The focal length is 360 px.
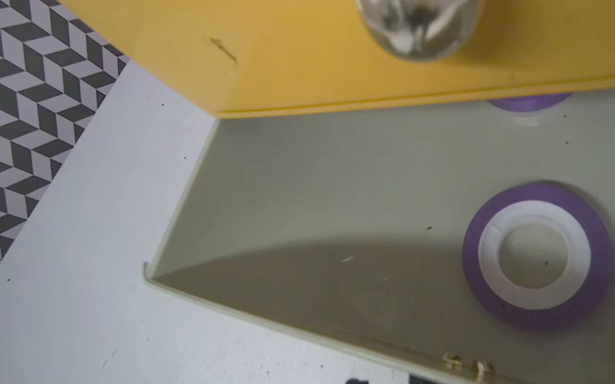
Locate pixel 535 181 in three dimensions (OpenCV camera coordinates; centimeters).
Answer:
(9.7, -0.4, 14.0)

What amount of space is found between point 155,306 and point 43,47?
377 mm

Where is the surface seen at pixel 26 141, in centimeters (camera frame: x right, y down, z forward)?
(-33.6, -5.9, 48.7)

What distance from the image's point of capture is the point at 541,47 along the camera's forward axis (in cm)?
6.0

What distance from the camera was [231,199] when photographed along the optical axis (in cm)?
15.5

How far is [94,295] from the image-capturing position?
31.9cm

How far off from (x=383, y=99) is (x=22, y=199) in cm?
54.7

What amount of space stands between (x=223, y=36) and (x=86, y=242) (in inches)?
12.98

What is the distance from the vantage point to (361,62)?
82 millimetres

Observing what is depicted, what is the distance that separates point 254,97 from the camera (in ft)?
0.38

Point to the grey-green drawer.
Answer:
(327,182)

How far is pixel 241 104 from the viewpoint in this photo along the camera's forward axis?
123 mm

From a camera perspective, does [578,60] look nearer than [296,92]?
Yes

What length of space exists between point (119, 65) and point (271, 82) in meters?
0.51

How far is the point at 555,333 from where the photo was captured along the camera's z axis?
0.12m

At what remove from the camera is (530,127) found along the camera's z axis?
0.15 meters

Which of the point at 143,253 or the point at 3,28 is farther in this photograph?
the point at 3,28

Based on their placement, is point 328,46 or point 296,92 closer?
point 328,46
